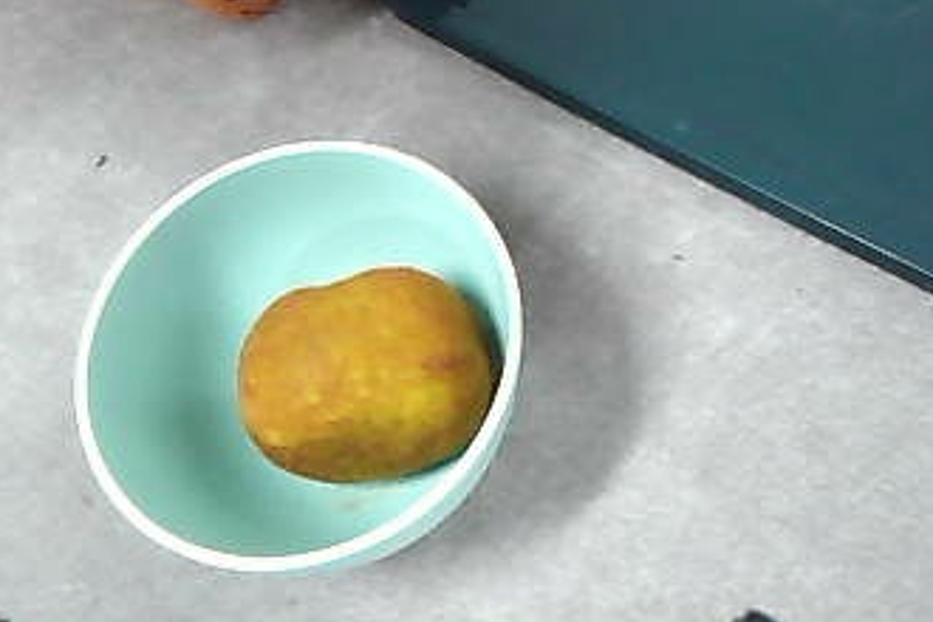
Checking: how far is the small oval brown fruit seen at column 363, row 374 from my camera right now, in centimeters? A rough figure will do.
approximately 33 centimeters
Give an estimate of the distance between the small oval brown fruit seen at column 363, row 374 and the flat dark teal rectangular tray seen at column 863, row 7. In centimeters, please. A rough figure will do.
approximately 19 centimeters
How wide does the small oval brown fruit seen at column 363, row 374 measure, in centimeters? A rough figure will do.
approximately 7 centimeters
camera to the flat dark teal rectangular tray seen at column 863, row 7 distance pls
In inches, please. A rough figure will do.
approximately 15 inches
